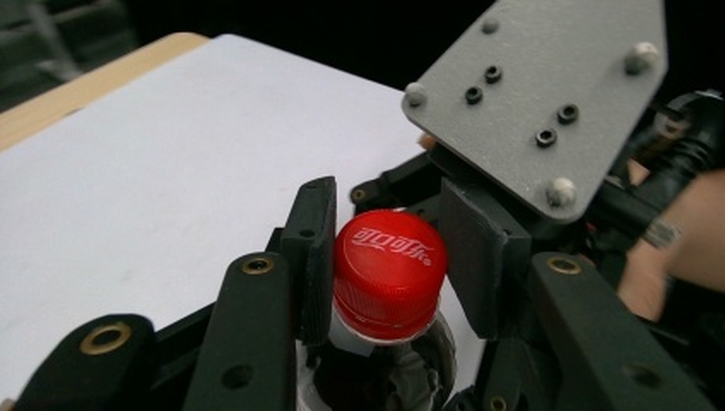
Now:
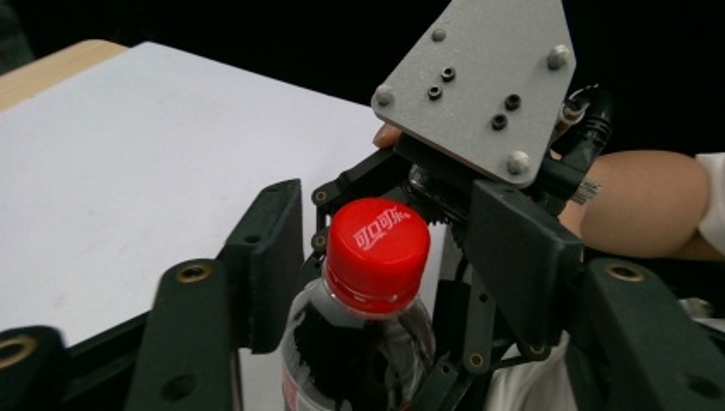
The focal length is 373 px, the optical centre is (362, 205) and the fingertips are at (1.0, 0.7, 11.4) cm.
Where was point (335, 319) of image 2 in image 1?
[340, 342]
